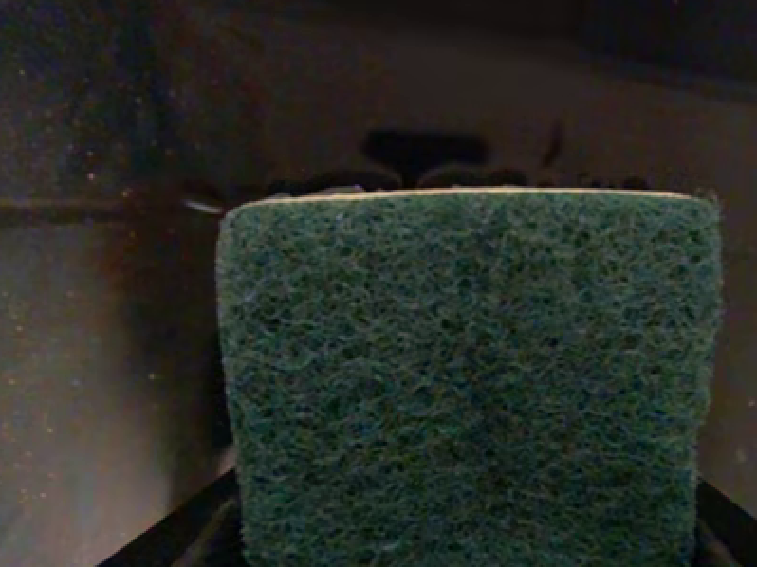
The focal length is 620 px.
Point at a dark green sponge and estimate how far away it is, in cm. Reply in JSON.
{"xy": [467, 327], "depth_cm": 6.7}
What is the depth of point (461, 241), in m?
0.07
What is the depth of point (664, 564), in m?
0.07
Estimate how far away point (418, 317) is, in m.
0.07
